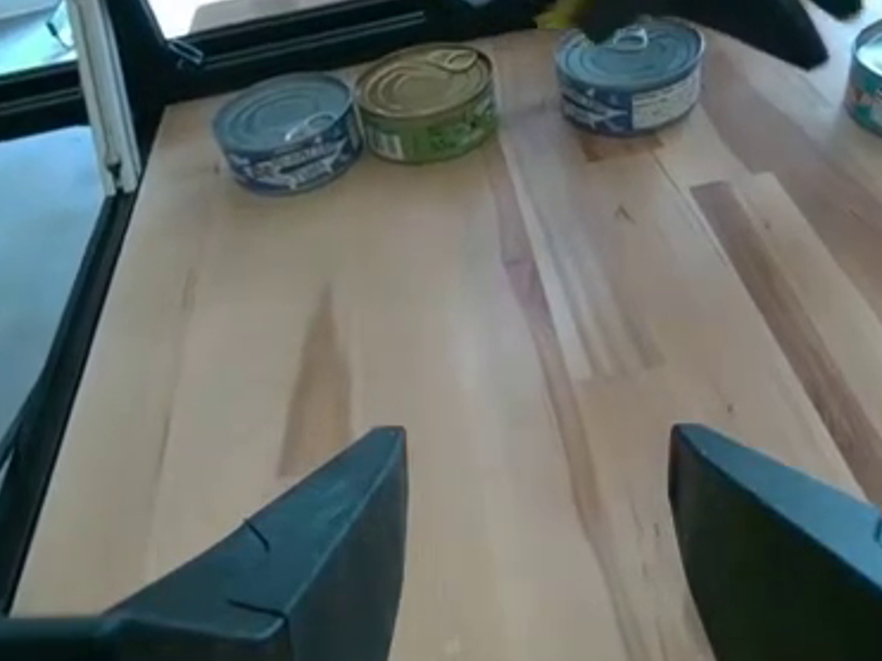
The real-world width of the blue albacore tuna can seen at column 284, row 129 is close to 7.7 centimeters.
